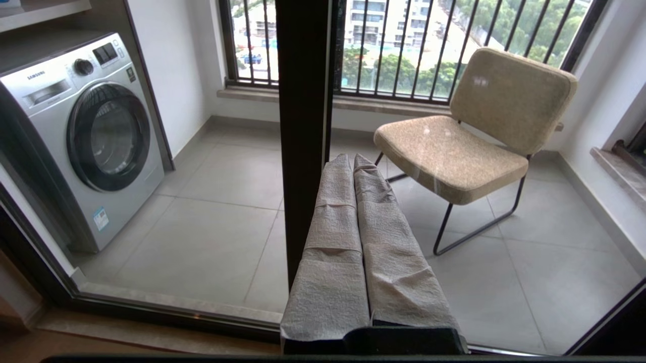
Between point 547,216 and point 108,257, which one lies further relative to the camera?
point 547,216

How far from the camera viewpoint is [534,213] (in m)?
1.755

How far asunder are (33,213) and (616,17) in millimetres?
2759

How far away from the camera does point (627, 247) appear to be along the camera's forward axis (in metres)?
1.558

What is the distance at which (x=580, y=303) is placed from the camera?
137.1 centimetres

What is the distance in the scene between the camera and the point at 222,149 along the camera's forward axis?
2086 millimetres

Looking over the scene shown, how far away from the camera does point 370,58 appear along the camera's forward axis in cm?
207.1

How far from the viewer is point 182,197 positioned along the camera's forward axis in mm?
1773

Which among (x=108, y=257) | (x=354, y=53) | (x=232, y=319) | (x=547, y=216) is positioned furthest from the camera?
(x=354, y=53)

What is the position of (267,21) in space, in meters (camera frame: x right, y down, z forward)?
(-0.356, -1.033, 1.995)

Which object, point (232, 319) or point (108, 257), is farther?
point (108, 257)

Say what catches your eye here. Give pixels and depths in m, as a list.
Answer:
- washing machine [86, 136]: 1.247 m

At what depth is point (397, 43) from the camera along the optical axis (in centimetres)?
199.2

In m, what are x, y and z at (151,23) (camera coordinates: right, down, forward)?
(-0.855, -0.824, 1.597)

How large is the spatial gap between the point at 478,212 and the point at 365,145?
2.663 ft

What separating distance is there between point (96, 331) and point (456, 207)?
168.8 cm

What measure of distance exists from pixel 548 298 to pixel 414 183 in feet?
2.672

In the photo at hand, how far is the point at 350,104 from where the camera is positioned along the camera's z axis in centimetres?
215.2
